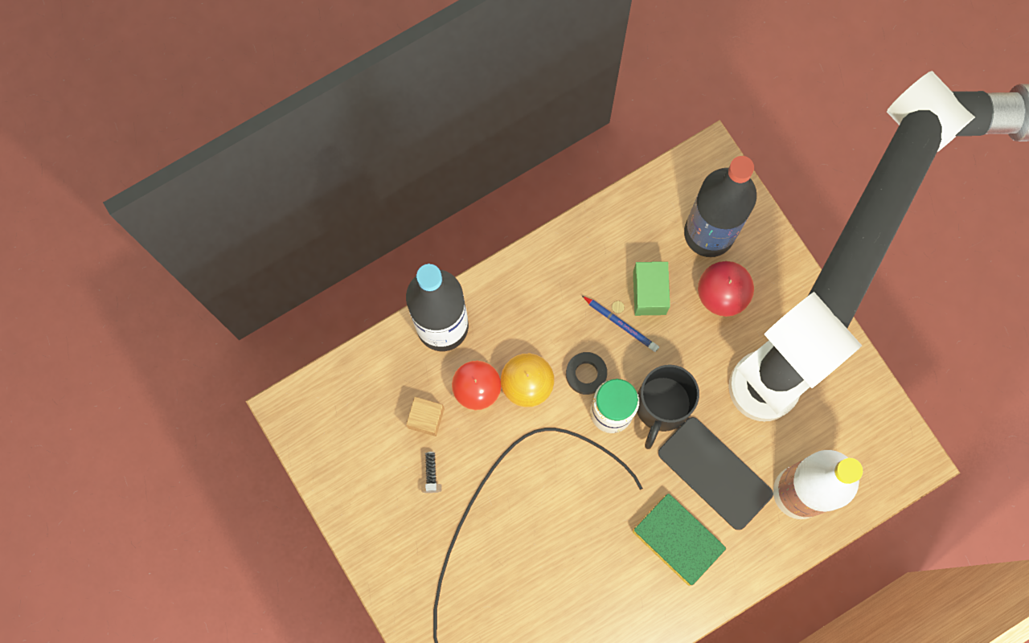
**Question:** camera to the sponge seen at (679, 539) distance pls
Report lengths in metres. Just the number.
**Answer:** 1.89

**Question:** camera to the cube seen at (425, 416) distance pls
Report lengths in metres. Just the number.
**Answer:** 1.92

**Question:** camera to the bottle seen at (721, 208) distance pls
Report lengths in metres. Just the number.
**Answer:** 1.81

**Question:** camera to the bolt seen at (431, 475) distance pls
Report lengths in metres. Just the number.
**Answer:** 1.93

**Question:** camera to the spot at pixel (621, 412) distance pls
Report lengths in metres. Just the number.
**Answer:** 1.83

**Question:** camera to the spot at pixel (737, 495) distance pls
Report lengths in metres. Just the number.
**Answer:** 1.93

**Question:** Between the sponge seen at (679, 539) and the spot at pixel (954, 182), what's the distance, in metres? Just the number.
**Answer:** 1.15

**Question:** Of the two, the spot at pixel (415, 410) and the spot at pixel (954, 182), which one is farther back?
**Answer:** spot at pixel (954, 182)

